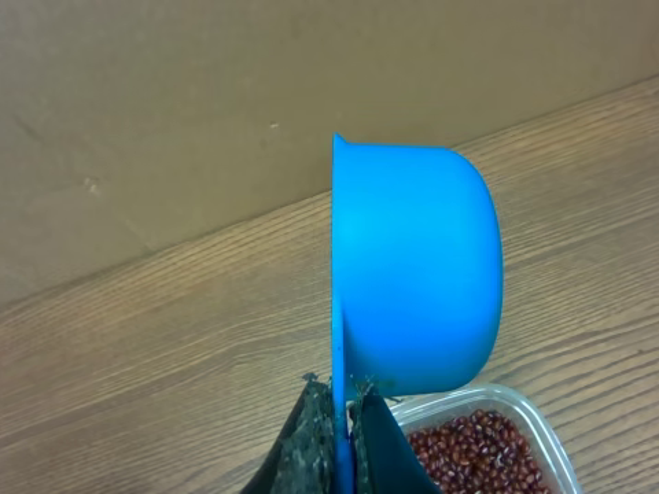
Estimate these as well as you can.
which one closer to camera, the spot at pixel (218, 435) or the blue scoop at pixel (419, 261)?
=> The blue scoop at pixel (419, 261) is in front.
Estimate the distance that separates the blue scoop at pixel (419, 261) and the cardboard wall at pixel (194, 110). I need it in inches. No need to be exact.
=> It's about 15 inches.
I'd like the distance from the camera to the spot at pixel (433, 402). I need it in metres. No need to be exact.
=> Around 0.31 metres.
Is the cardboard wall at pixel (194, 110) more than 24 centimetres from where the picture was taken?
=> Yes.
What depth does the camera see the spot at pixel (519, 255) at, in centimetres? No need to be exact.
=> Around 43 centimetres.
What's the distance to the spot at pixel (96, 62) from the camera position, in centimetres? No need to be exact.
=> It's about 36 centimetres away.
